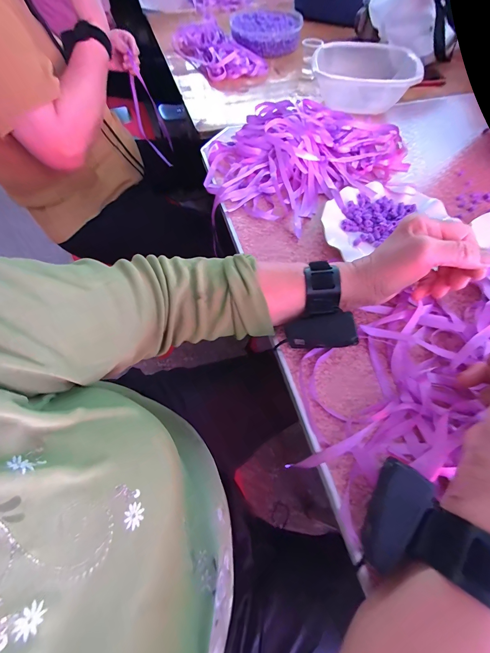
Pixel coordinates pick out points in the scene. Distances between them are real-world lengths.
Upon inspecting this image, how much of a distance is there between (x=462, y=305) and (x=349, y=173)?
0.277 metres

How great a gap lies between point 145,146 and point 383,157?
0.790 meters

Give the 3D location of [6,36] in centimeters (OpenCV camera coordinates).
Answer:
(-35.2, -42.8, 41.0)

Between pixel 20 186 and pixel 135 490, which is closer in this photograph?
pixel 135 490

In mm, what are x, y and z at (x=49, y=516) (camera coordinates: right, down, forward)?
(-102, 99, 145)

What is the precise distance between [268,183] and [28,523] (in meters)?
0.480

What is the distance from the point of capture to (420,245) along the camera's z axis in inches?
9.92

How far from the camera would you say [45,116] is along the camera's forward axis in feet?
1.439

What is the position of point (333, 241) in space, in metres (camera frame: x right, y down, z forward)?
(0.121, -0.117, 0.383)

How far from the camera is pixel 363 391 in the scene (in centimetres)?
29.1

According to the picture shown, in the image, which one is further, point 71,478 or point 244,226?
point 244,226

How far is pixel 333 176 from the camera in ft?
1.507

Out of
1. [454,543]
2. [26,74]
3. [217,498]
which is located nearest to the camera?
[454,543]

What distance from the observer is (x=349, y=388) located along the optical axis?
293 millimetres

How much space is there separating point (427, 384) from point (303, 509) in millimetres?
798

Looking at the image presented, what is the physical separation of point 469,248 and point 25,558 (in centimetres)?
36.9

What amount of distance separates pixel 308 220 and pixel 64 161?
0.433 metres

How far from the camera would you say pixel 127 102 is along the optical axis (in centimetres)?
138.9

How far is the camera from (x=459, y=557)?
0.169 metres

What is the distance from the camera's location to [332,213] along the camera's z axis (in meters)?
0.403

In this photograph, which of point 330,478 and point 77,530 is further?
point 330,478

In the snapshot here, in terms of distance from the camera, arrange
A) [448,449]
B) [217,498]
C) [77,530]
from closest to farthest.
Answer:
1. [77,530]
2. [448,449]
3. [217,498]

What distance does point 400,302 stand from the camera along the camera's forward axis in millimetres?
334
